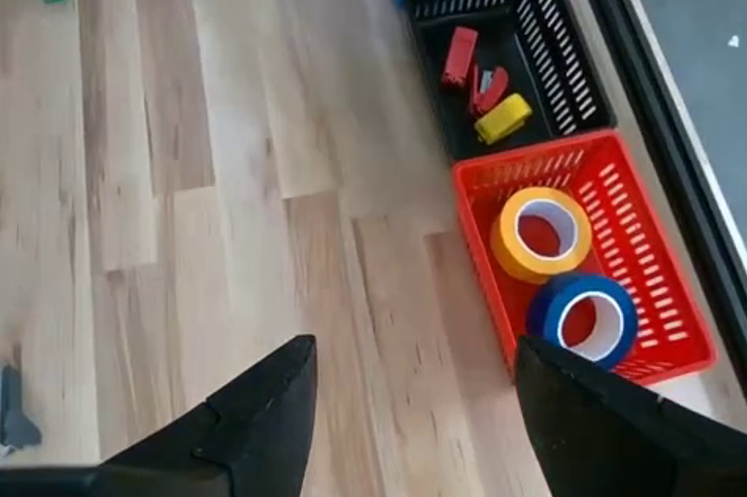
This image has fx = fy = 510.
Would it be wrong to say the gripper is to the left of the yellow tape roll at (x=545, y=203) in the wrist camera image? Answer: no
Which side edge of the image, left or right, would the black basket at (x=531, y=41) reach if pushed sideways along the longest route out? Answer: left
